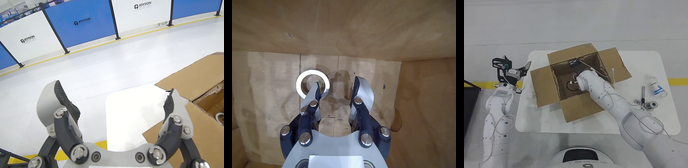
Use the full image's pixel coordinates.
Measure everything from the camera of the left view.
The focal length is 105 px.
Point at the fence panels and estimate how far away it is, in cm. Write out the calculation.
Pixel: (80, 24)
Edge pixels: (54, 28), (111, 11)
Apparent size = sqrt((111 - 54)^2 + (28 - 11)^2) = 59 px
Physical size ≈ 139.7 cm
Depth = focal length * physical size / apparent size = 105 * 139.7 / 59 = 248.6 cm
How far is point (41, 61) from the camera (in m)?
2.716
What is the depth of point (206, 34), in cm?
203.2
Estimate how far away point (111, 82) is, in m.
1.545
